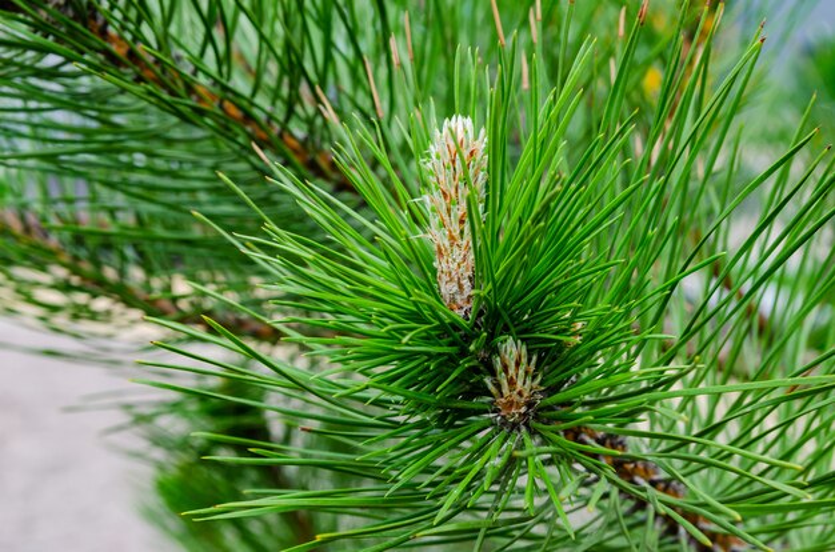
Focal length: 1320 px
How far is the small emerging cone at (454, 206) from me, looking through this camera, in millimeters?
407 millimeters
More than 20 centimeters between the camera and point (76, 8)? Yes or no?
Yes
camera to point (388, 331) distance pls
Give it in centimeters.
39.6 centimeters
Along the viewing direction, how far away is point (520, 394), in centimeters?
41.8 centimeters
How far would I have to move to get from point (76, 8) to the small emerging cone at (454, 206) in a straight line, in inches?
8.0 inches
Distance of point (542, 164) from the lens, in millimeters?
376 millimeters
